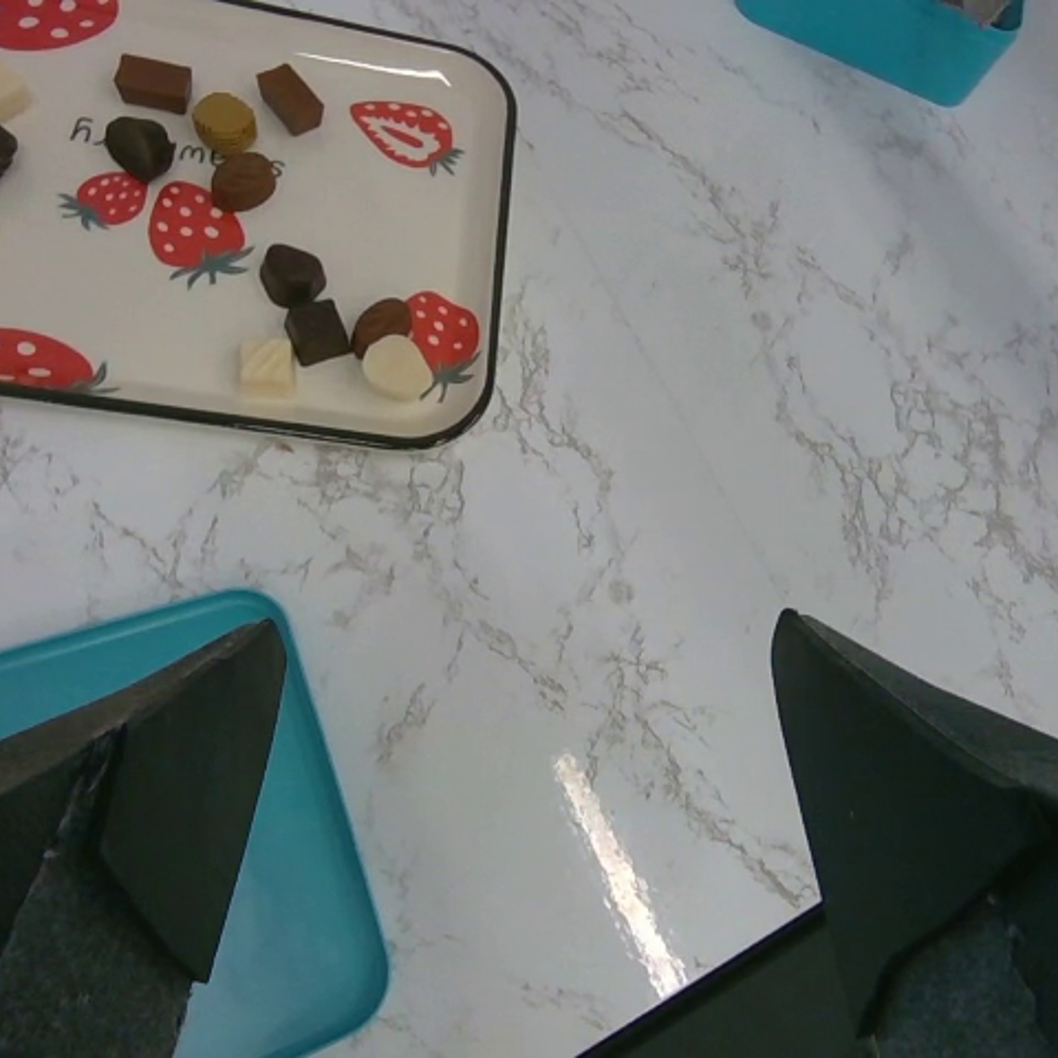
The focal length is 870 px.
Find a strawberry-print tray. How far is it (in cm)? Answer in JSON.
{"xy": [115, 296], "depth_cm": 41.7}
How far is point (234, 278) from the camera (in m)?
0.43
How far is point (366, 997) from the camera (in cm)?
33.7
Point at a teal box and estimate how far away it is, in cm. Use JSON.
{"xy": [920, 45], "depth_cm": 57.6}
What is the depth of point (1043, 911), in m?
0.07
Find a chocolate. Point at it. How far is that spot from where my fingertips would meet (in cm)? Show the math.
Where the fingertips would meet: at (522, 640), depth ≈ 14.9 cm
Chocolate: at (283, 87), depth ≈ 46.3 cm
Ahead = object depth - fingertip depth = 46.3 - 14.9 = 31.4 cm
Right of the fingertips ≈ -13.3 cm
Down from the fingertips ≈ -26.0 cm
Straight-line distance = sqrt(ahead^2 + right^2 + down^2) = sqrt(31.4^2 + (-13.3)^2 + (-26.0)^2) = 42.9 cm
